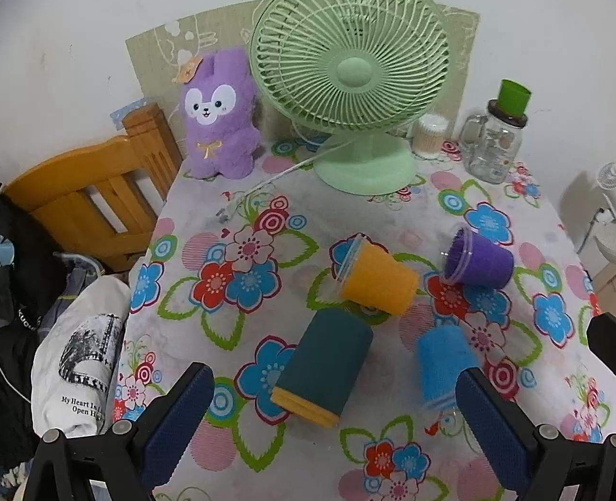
Question: Which one is closer up, the wooden chair at (x=92, y=197) or pixel (x=386, y=452)?
Answer: Pixel (x=386, y=452), it seems.

Question: Which one is closer up, the small white jar at (x=428, y=137) or the purple cup at (x=479, y=261)?
Answer: The purple cup, it seems.

Question: Which one is closer up, the green lid at (x=514, y=98) or pixel (x=249, y=400)?
Answer: Pixel (x=249, y=400), it seems.

Question: Which one is closer up, pixel (x=165, y=306) or the green desk fan at (x=352, y=68)?
Answer: The green desk fan at (x=352, y=68), it seems.

